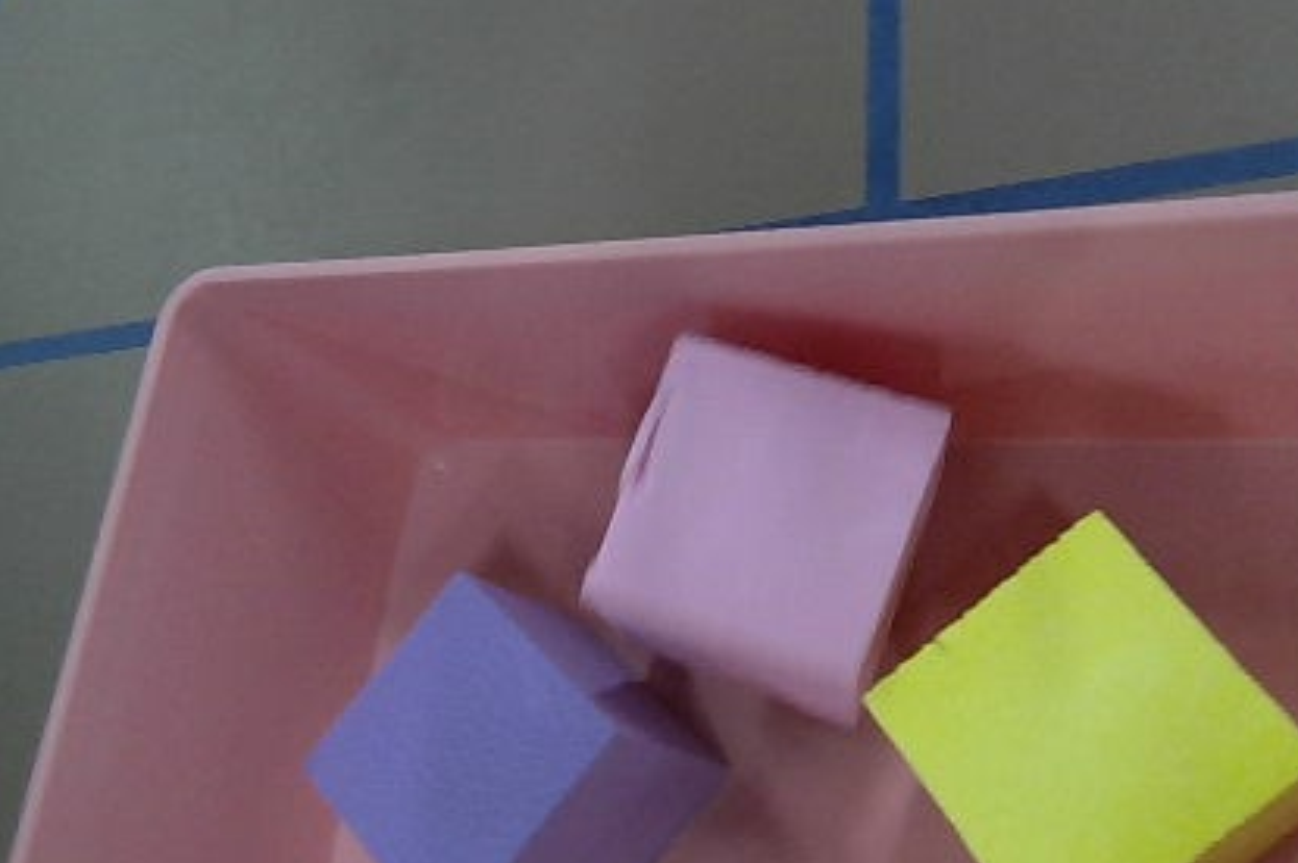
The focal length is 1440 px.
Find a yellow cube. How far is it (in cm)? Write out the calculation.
Position in the image: (1102, 751)
Opposite edges: (969, 846), (1220, 649)
Size in pixels = sqrt((1220 - 969)^2 + (846 - 649)^2) = 319 px
Actual size ≈ 6.0 cm
Distance = focal length * actual size / size in pixels = 1440 * 6.0 / 319 = 27.1 cm
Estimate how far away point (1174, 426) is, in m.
0.331
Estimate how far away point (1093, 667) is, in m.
0.279
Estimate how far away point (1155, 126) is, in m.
0.378
